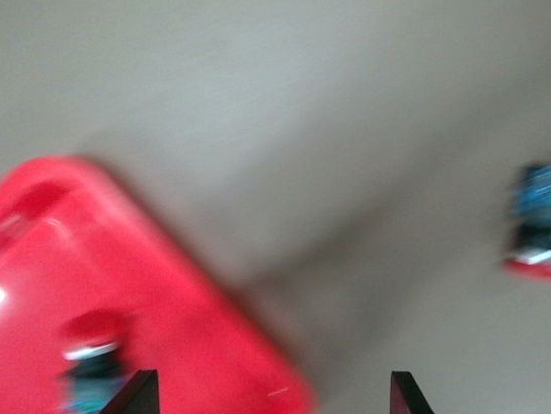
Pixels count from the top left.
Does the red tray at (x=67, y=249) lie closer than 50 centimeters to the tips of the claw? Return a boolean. True
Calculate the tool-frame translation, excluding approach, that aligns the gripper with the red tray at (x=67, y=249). 15.1 centimeters left, 4.0 centimeters up
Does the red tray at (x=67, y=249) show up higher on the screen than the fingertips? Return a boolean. True
